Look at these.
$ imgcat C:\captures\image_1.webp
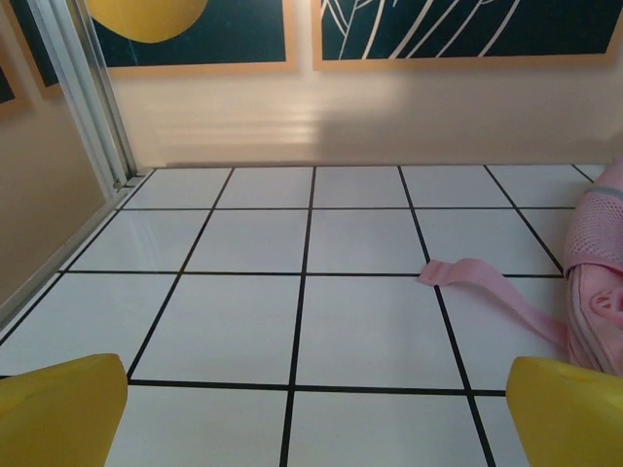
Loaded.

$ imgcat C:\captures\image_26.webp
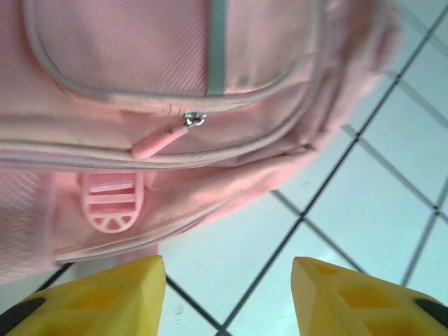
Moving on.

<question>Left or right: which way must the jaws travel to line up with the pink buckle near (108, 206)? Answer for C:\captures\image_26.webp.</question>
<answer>Left!</answer>
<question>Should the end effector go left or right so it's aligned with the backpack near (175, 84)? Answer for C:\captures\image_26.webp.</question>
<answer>left</answer>
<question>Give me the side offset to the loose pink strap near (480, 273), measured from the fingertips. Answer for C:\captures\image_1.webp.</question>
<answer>0.118 m to the right.</answer>
